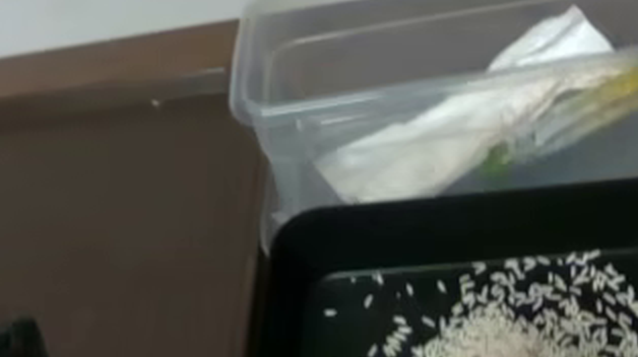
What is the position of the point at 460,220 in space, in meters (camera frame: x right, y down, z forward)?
(0.072, 0.021, 0.331)

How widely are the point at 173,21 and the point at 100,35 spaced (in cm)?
7.1

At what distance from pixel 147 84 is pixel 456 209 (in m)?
0.298

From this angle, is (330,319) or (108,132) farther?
(108,132)

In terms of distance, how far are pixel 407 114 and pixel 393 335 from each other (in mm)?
105

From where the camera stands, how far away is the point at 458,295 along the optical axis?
0.327m

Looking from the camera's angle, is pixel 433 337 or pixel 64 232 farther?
pixel 64 232

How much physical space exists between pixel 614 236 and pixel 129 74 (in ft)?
1.348

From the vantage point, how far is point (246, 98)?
0.313 m

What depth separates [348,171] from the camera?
1.297 ft

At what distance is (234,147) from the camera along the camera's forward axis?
45.7cm

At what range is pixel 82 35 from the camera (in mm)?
625

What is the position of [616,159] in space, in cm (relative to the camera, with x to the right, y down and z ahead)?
(17.2, -1.1, 37.0)

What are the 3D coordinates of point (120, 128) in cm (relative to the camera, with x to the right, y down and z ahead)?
(-14.7, -3.8, 50.2)

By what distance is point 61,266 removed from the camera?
39.7 centimetres

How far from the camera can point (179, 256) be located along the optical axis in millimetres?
386

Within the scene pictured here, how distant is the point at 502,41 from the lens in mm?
419

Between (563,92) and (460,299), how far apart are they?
141 mm

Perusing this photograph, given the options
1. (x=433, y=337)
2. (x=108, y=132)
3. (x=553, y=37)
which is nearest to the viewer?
(x=433, y=337)

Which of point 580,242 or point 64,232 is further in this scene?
point 64,232

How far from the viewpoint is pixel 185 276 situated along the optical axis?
372 mm

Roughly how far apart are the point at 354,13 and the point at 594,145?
0.544ft

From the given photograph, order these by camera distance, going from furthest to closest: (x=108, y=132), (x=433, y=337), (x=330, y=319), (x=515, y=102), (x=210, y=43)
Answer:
1. (x=210, y=43)
2. (x=108, y=132)
3. (x=515, y=102)
4. (x=330, y=319)
5. (x=433, y=337)
